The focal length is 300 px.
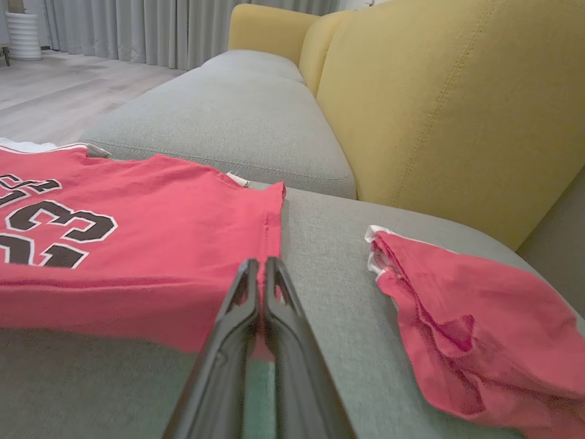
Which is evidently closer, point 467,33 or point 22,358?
point 22,358

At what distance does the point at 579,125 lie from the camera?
1.565ft

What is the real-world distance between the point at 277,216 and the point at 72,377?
18.4 cm

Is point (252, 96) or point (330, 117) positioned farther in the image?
point (330, 117)

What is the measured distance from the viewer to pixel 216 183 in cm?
33.2

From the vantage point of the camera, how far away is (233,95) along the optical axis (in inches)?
33.26

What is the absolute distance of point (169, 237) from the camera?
0.228 m

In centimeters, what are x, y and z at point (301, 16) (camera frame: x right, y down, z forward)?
(6.1, -156.2, 244.2)

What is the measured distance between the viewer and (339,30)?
1.257 metres

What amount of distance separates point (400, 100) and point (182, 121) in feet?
1.330

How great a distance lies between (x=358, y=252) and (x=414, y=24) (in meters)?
0.506

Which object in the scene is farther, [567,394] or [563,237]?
[563,237]

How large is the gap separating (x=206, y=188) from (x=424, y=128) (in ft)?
1.195

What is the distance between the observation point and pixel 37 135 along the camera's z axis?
1.229 m

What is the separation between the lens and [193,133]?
564 mm

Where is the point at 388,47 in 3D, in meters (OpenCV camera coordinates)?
(0.196, -0.356, 0.670)

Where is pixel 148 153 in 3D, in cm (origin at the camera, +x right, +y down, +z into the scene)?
(-25.5, -11.7, 51.7)

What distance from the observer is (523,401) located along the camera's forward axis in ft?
0.546

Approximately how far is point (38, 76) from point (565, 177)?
2.968 metres

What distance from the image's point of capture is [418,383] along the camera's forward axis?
0.560 ft

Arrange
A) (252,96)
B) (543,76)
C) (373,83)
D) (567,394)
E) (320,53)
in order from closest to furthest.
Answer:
1. (567,394)
2. (543,76)
3. (373,83)
4. (252,96)
5. (320,53)

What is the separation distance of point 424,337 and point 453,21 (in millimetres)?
479

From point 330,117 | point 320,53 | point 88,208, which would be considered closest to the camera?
point 88,208
